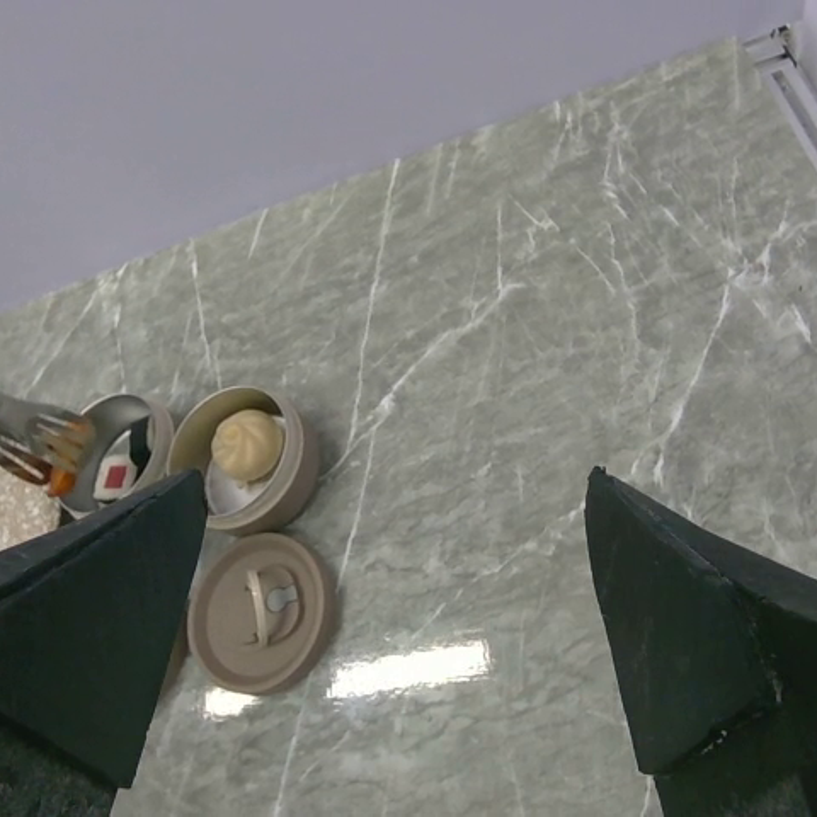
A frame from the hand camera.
lateral correction for the round tan lid at (262, 605)	102 mm to the left
forward distance from fingertips along the tool axis to the round tan lid at (262, 605)	109 mm
